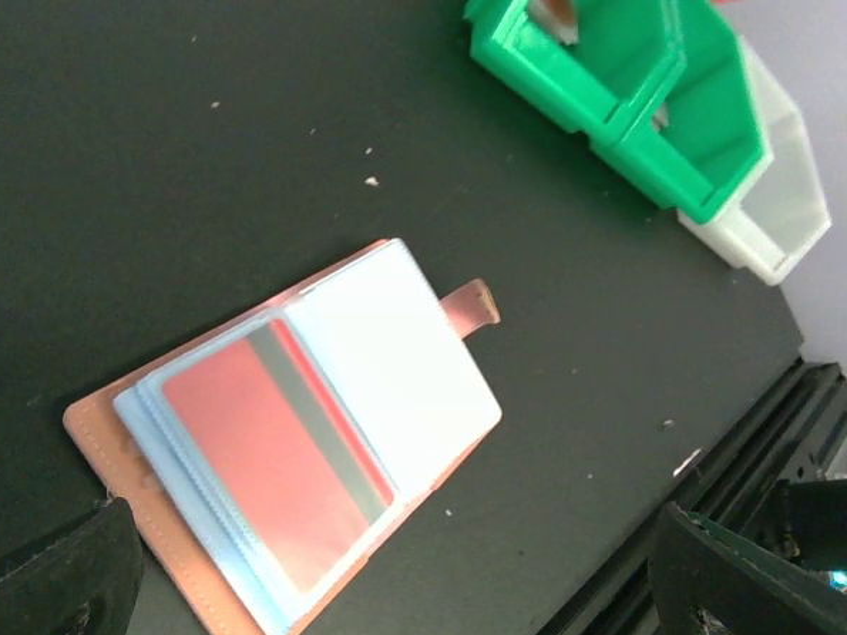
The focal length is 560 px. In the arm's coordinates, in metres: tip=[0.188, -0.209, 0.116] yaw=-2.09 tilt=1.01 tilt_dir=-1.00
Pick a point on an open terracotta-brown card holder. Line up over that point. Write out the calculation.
Open terracotta-brown card holder: at (292, 470)
Where the gripper would land: (204, 555)
Error right in the image ≈ 0.027 m
Error up in the image ≈ 0.029 m
Image right, in the arm's axes = (cos(yaw), sin(yaw)) = (cos(-2.09), sin(-2.09)) = (-0.496, -0.868)
Image up, in the arm's axes = (-sin(yaw), cos(yaw)) = (0.868, -0.496)
Move = error right * image right + error up * image up = 0.027 * (-0.496, -0.868) + 0.029 * (0.868, -0.496) = (0.012, -0.038) m
Target = tip + move = (0.188, -0.209) + (0.012, -0.038) = (0.200, -0.247) m
Distance to move = sqrt(0.012^2 + (-0.038)^2) = 0.040 m
Lined up before the move (within 0.02 m)? 0.040 >= 0.02, so no
